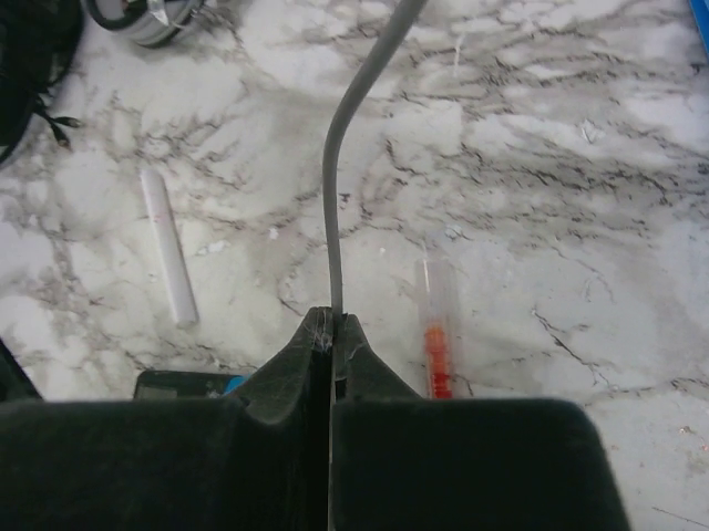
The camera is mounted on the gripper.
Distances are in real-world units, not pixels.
Q: Length of the straight line joining the point at (542, 339) and the point at (571, 178)?
A: about 67 mm
Q: I need the depth offset of the point at (504, 92) relative to the point at (578, 299), please.
A: about 37 mm
Q: How far is the point at (504, 92) located from the point at (681, 181)?
A: about 83 mm
